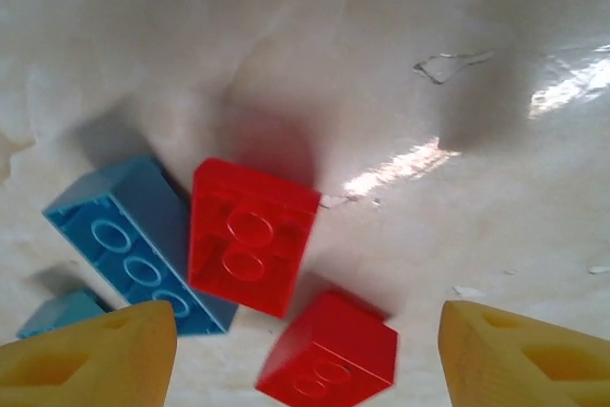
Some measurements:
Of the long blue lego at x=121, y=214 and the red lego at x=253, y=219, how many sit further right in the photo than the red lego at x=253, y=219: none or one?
none
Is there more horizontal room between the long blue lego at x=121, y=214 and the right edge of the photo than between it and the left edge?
yes
